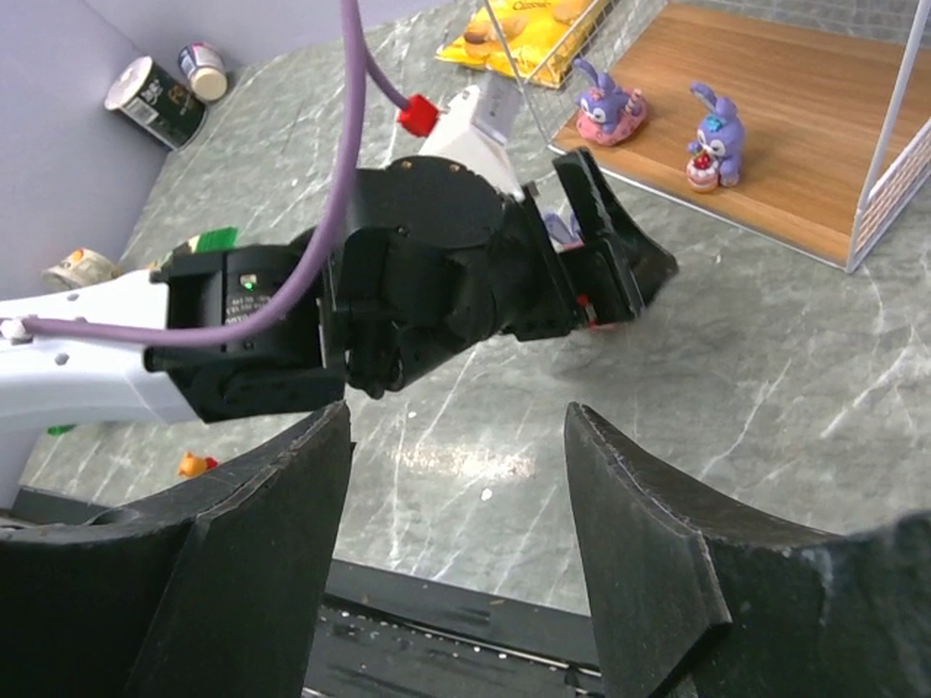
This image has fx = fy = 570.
> How far do I need to slide sideways to line up with the purple bunny at (722, 134), in mm? Answer in a sentence.
It's 186 millimetres to the right.
> What's the forward offset of the purple bunny at (722, 134) from the fingertips along the tool axis, in mm? Tell me briefly.
Something like 315 millimetres.
> Check whether the purple-pink toy at (613, 112) lies right of the TCP. (yes/no)
Yes.
